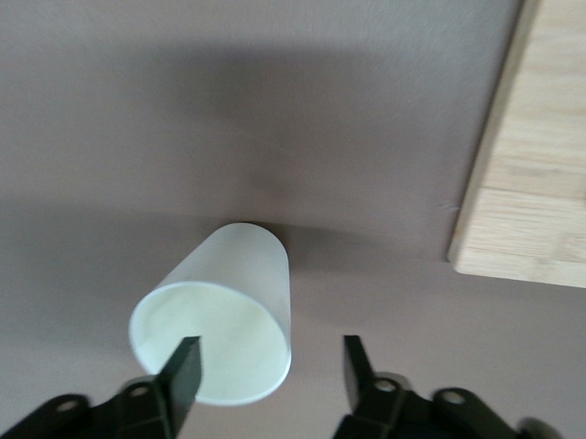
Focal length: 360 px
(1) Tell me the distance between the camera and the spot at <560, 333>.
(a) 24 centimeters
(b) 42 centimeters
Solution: a
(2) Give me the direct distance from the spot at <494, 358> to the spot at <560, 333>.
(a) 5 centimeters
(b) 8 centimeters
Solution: a
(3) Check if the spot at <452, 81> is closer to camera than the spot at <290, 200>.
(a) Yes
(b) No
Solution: a
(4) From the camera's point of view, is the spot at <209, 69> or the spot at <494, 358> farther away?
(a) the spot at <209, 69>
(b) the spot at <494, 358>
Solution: b
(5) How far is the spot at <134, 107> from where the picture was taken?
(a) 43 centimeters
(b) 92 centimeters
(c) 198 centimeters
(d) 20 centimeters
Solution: d
